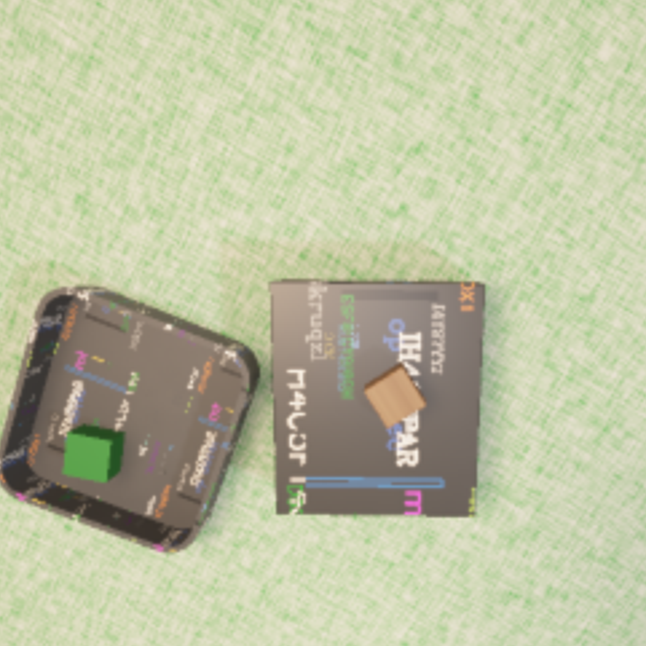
**Give an estimate of the distance between the tray at (130, 398) and the block at (395, 395). Roughly is fine. Say it as you would aloud.**
Eighteen centimetres

**Along the viewing direction, how far away is the block at (395, 395)? Roughly is fine. Say it as you would aloud.**
Forty-one centimetres

**depth of the tray at (130, 398)
Roughly is fine. Say it as you would aloud.**
Fifty centimetres

